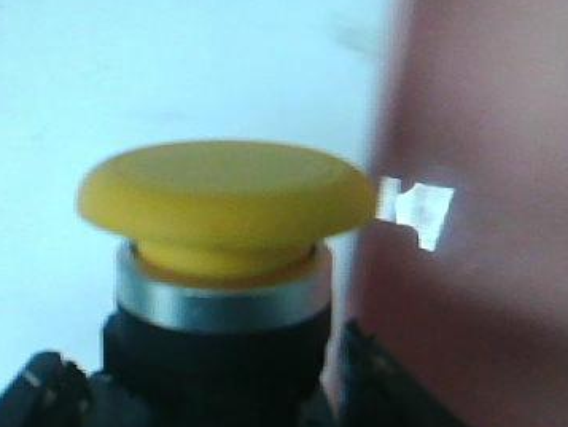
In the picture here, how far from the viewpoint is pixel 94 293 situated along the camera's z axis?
28.1cm

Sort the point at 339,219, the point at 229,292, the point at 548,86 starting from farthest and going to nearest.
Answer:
the point at 548,86 → the point at 339,219 → the point at 229,292

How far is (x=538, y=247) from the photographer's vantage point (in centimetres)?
26.8

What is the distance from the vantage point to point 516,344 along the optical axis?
0.270 meters

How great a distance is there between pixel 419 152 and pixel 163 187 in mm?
181

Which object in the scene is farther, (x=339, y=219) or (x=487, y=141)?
(x=487, y=141)

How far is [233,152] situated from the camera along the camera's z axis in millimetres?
118

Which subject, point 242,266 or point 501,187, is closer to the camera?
point 242,266

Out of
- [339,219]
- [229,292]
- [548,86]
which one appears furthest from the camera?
[548,86]

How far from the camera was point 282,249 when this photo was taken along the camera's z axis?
0.096 metres

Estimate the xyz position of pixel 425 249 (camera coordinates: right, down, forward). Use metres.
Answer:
(0.047, 0.012, 0.269)

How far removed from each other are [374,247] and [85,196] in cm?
17.5

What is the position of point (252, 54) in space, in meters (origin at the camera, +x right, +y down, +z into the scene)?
(-0.011, -0.055, 0.269)

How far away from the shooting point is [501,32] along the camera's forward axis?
0.864 ft

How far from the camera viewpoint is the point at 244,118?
0.271 metres

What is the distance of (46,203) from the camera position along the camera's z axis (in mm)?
279

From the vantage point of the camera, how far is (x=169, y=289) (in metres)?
0.091

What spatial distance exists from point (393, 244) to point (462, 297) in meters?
0.028

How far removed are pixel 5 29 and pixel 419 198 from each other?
0.519 ft

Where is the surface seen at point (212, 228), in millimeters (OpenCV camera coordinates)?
(-8, 2, 92)

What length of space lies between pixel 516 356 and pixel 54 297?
0.161 meters

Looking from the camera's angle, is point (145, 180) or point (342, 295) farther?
point (342, 295)
